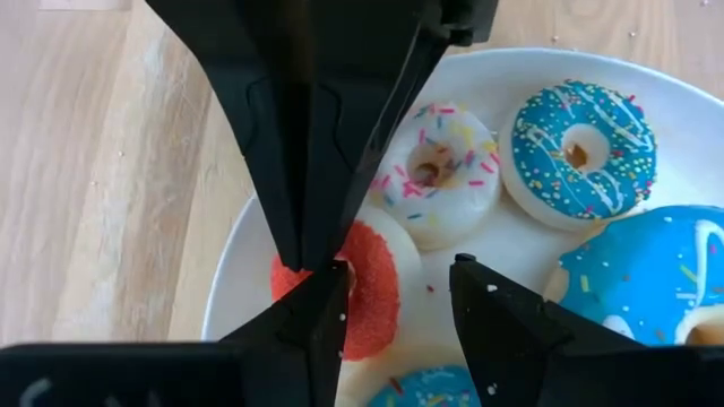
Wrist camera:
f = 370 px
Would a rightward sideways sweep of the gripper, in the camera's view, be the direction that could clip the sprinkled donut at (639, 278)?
yes
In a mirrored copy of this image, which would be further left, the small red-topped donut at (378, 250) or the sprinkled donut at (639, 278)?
the sprinkled donut
